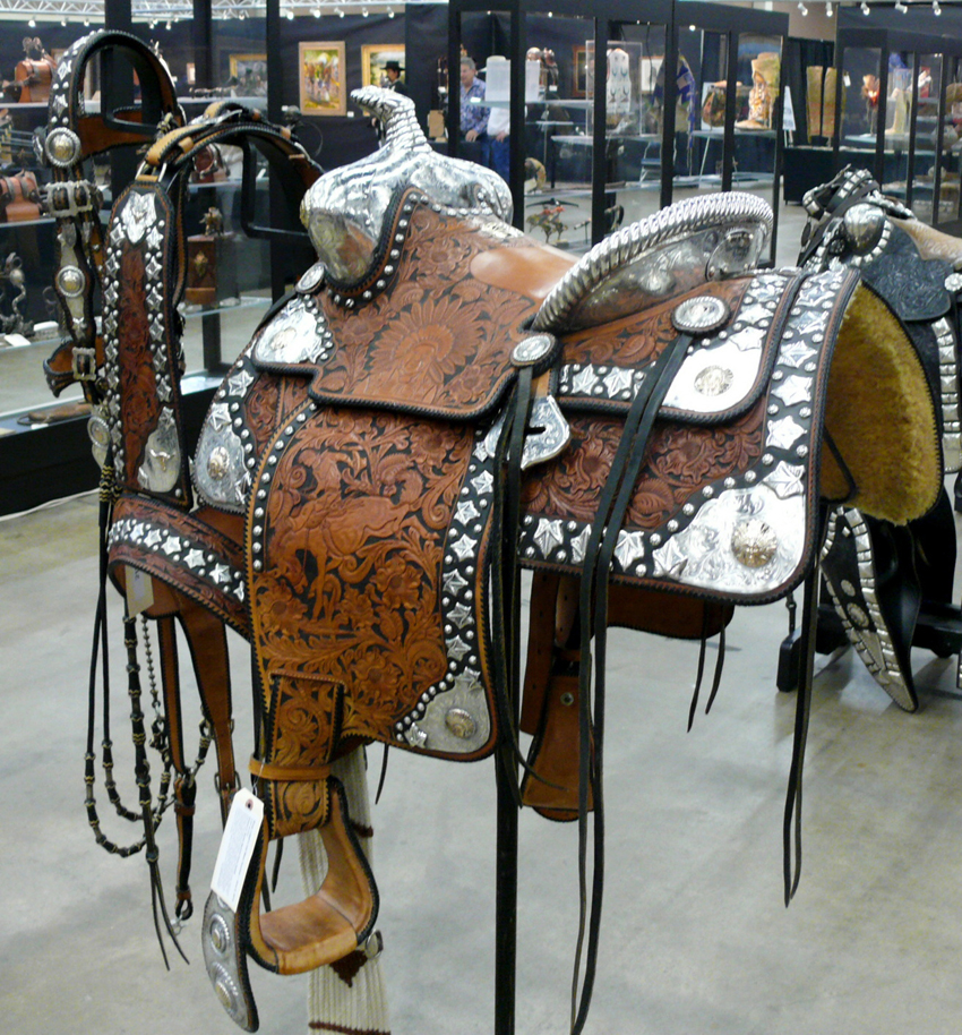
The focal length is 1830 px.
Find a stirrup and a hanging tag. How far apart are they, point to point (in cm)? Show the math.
Stirrup: at (290, 923), depth ≈ 179.2 cm
Hanging tag: at (237, 847), depth ≈ 175.8 cm
Offset in the image plane ≈ 9.3 cm
Depth offset = 179.2 − 175.8 = 3.4 cm
Straight-line distance = √(offset in the image plane² + depth offset²) = √(9.3² + 3.4²) = 9.9 cm
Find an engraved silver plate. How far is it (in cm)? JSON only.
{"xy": [161, 456], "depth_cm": 191.0}
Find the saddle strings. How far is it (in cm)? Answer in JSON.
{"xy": [802, 725], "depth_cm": 182.9}
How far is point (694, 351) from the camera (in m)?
1.685
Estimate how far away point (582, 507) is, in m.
1.673
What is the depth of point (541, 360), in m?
1.713
